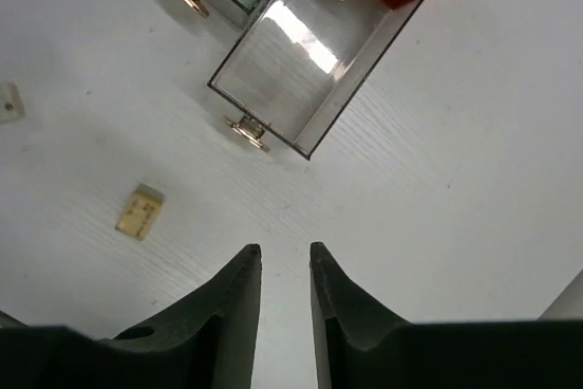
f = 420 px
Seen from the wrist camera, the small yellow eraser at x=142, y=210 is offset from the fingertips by 0.112 m to the left.
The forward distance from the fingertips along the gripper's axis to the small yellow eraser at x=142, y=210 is 0.111 m.
